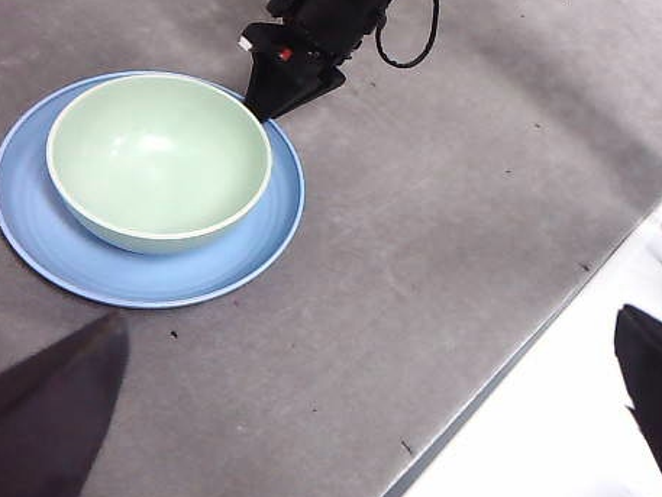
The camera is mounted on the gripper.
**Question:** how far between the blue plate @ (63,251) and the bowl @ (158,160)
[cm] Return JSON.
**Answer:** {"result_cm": 9.9}

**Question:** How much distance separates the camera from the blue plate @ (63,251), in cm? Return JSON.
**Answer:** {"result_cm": 42.2}

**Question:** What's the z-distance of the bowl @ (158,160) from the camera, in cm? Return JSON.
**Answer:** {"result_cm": 49.2}

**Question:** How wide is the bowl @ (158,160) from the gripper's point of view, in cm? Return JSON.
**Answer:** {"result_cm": 14.2}

